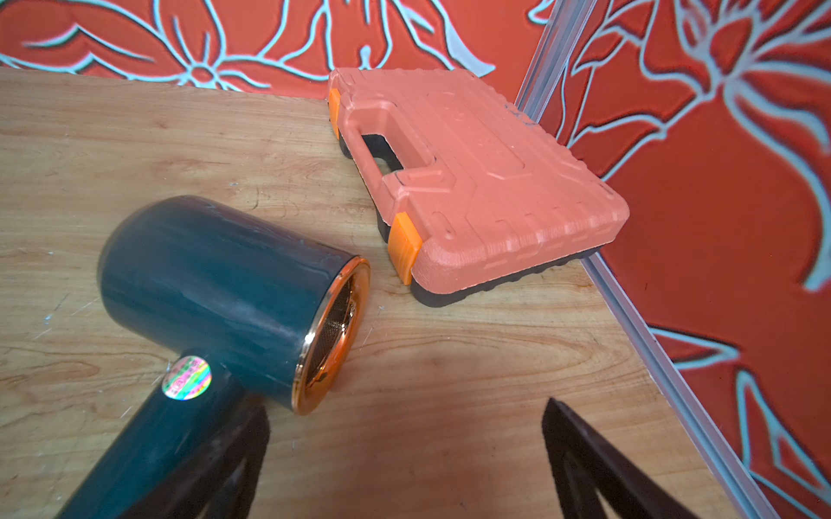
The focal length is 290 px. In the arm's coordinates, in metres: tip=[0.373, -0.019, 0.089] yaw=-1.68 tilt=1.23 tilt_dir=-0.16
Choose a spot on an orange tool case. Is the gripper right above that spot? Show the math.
Orange tool case: pixel (491, 206)
Going straight down, the gripper lands at: (385, 465)
Gap right in the picture ≈ 0.061 m
Gap up in the picture ≈ 0.138 m
Picture right, in the arm's axes = (cos(yaw), sin(yaw)) = (cos(-1.68), sin(-1.68)) = (-0.109, -0.994)
Picture up, in the arm's axes = (-sin(yaw), cos(yaw)) = (0.994, -0.109)
Move = gap right * picture right + gap up * picture up = 0.061 * (-0.109, -0.994) + 0.138 * (0.994, -0.109) = (0.131, -0.076) m
Target = tip + move = (0.373, -0.019) + (0.131, -0.076) = (0.504, -0.095) m
Distance to move = sqrt(0.131^2 + (-0.076)^2) = 0.151 m
Lined up (within 0.02 m)? 0.151 >= 0.02, so no
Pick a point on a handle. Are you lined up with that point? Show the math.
Handle: pixel (171, 426)
Going straight down, the gripper lands at: (385, 465)
Gap right in the picture ≈ -0.086 m
Gap up in the picture ≈ 0.002 m
Picture right, in the arm's axes = (cos(yaw), sin(yaw)) = (cos(-1.68), sin(-1.68)) = (-0.109, -0.994)
Picture up, in the arm's axes = (-sin(yaw), cos(yaw)) = (0.994, -0.109)
Move = gap right * picture right + gap up * picture up = -0.086 * (-0.109, -0.994) + 0.002 * (0.994, -0.109) = (0.011, 0.085) m
Target = tip + move = (0.373, -0.019) + (0.011, 0.085) = (0.384, 0.066) m
Distance to move = sqrt(0.011^2 + 0.085^2) = 0.086 m
Lined up (within 0.02 m)? 0.086 >= 0.02, so no
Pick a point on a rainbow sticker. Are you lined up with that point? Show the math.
Rainbow sticker: pixel (186, 382)
Going straight down, the gripper lands at: (385, 465)
Gap right in the picture ≈ -0.087 m
Gap up in the picture ≈ 0.016 m
Picture right, in the arm's axes = (cos(yaw), sin(yaw)) = (cos(-1.68), sin(-1.68)) = (-0.109, -0.994)
Picture up, in the arm's axes = (-sin(yaw), cos(yaw)) = (0.994, -0.109)
Move = gap right * picture right + gap up * picture up = -0.087 * (-0.109, -0.994) + 0.016 * (0.994, -0.109) = (0.025, 0.085) m
Target = tip + move = (0.373, -0.019) + (0.025, 0.085) = (0.398, 0.066) m
Distance to move = sqrt(0.025^2 + 0.085^2) = 0.089 m
Lined up (within 0.02 m)? 0.089 >= 0.02, so no
